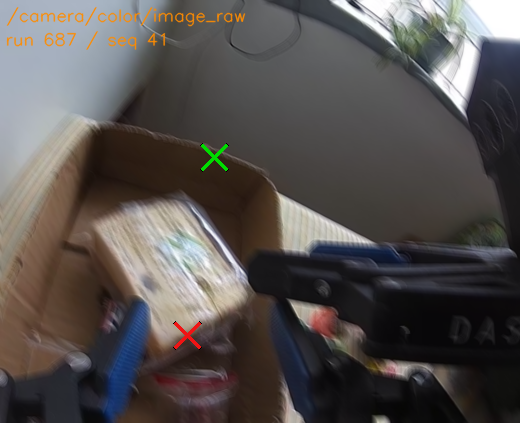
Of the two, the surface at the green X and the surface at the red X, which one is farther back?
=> the surface at the green X
